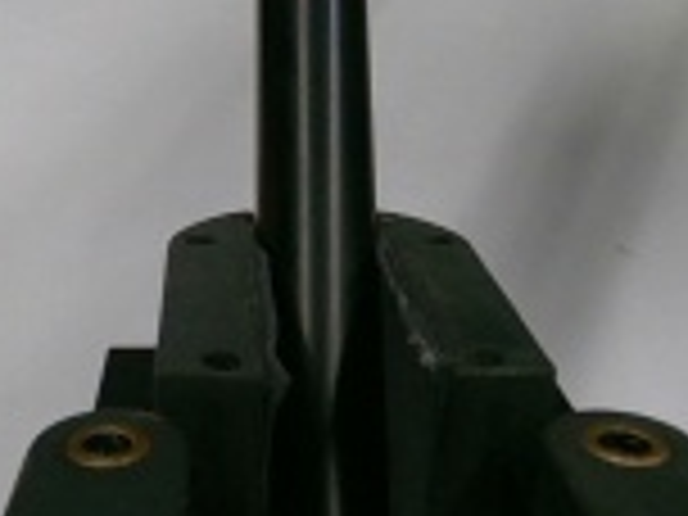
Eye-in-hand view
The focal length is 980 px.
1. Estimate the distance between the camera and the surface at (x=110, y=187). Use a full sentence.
The surface at (x=110, y=187) lies at roughly 23.8 cm from the camera.
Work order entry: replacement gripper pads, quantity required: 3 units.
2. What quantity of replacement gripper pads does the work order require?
The work order requires 3 units.
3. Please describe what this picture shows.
The picture shows a dark gripper with two jaws on either side of a shiny, dark upright rod, against a plain, pale background.
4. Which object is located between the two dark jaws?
A shiny, dark cylindrical rod.
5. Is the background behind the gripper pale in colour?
Yes, it is pale.
